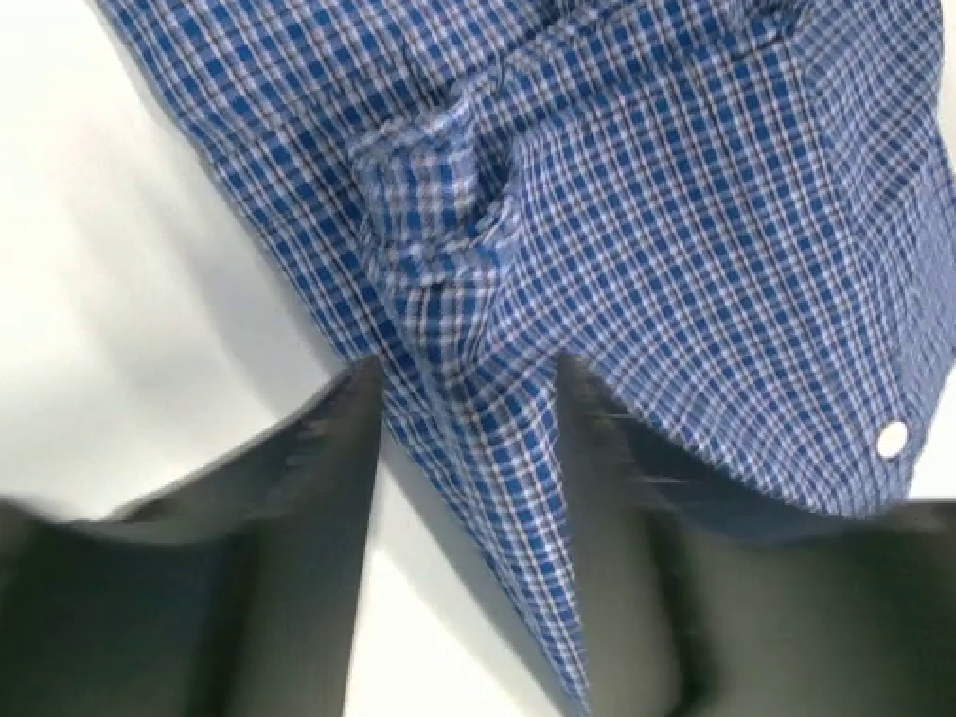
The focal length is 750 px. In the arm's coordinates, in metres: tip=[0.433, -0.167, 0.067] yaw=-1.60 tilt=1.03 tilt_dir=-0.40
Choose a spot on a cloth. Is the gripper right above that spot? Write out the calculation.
Cloth: pixel (540, 89)
Spot straight below the gripper: (433, 356)
Gap right in the image ≈ 0.035 m
Gap up in the image ≈ 0.064 m
Image right, in the arm's axes = (cos(yaw), sin(yaw)) = (cos(-1.60), sin(-1.60)) = (-0.029, -1.000)
Image up, in the arm's axes = (-sin(yaw), cos(yaw)) = (1.000, -0.029)
Move = gap right × image right + gap up × image up = 0.035 × (-0.029, -1.000) + 0.064 × (1.000, -0.029) = (0.063, -0.037) m
New position = tip + move = (0.433, -0.167) + (0.063, -0.037) = (0.496, -0.204) m
Length of the move = √(0.063² + (-0.037)²) = 0.073 m
Lined up (within 0.02 m)? 0.073 ≥ 0.02, so no
